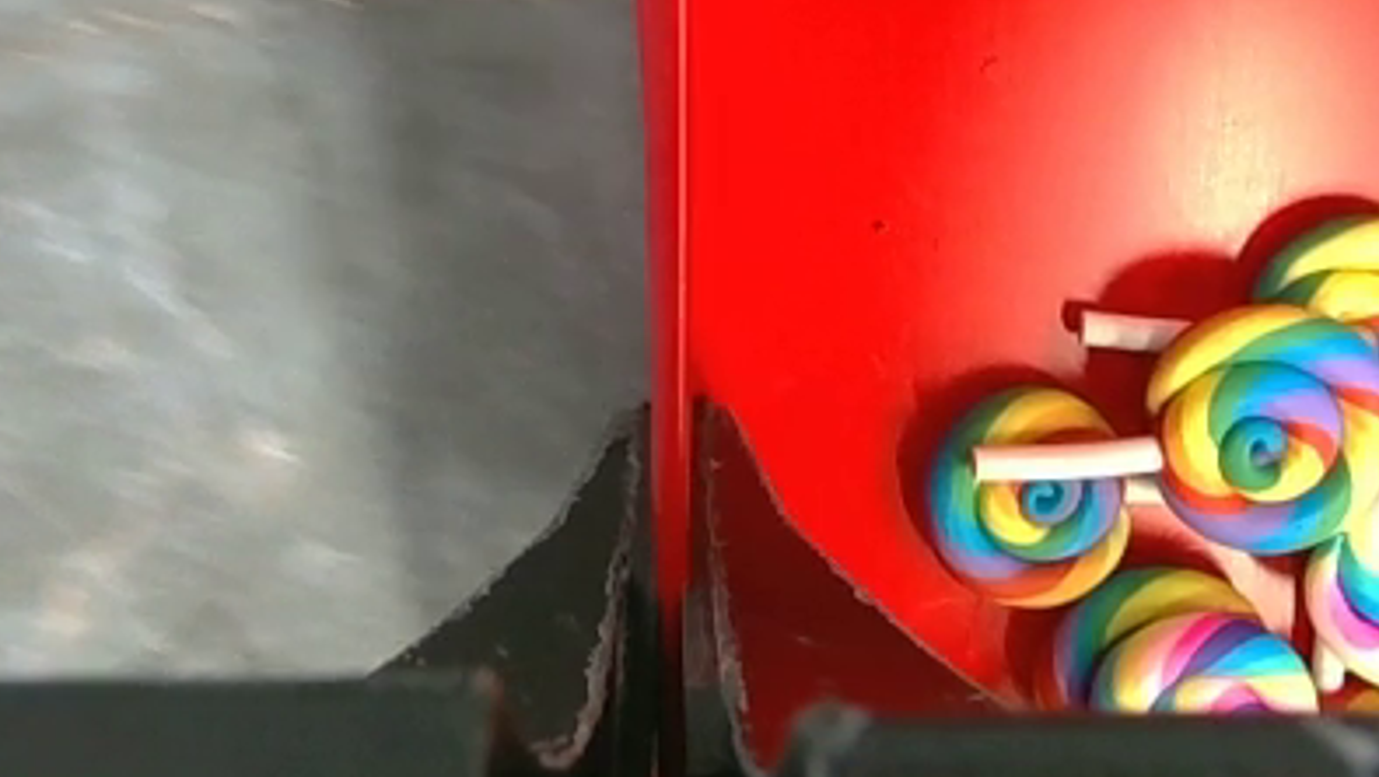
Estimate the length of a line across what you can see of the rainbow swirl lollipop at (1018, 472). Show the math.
Real span ≈ 2.4 cm
Endpoints: (1003, 392), (1045, 605)
Span in pixels = √((1045 − 1003)² + (605 − 392)²) = 217 px
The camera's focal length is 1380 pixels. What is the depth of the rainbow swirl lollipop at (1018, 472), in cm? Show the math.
Depth = focal length × real span / span in pixels = 1380 × 2.4 / 217 = 15.3 cm
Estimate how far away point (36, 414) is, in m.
0.153
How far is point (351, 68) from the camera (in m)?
0.143
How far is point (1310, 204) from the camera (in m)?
0.146
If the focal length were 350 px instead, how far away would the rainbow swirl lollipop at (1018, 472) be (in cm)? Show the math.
Depth = focal length × real span / span in pixels = 350 × 2.4 / 217 = 3.9 cm
